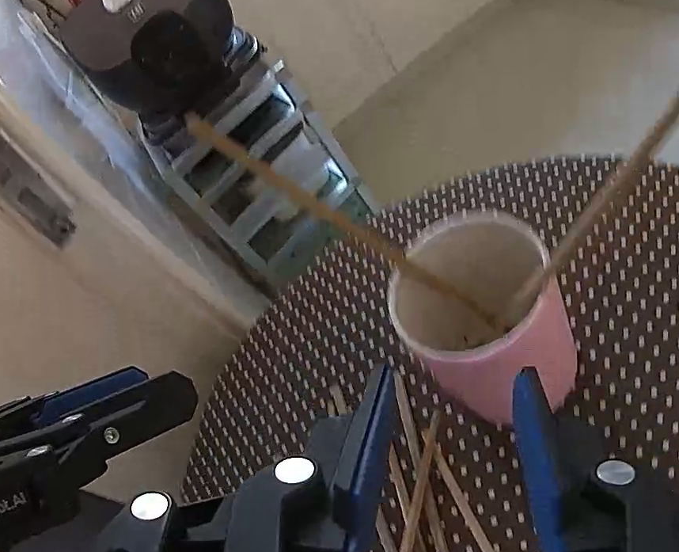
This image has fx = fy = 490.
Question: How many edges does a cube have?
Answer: A cube has twelve edges.

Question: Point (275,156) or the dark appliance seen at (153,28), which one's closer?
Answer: dark appliance seen at (153,28)

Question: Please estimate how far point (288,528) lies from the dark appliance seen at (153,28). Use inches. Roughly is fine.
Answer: 32

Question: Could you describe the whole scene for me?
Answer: A pink cup with a pale inside stands on a round, dark table with a pattern of light flecks, with two thin sticks leaning in it and several more lying beside it. Black gripper parts with blue pads reach in from the bottom of the view. In the background, a dark rounded appliance sits on top of a grey slatted stand, near pale walls and floor.

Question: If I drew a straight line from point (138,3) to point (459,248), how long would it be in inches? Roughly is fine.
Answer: 27

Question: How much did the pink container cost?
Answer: I can't tell its price from the photo.

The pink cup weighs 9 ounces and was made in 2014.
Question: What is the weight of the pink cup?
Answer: The pink cup weighs 9 ounces.

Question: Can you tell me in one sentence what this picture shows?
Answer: A robot gripper is reaching over a dark, speckled round table that holds a pink cup with thin sticks in it and more sticks lying nearby.

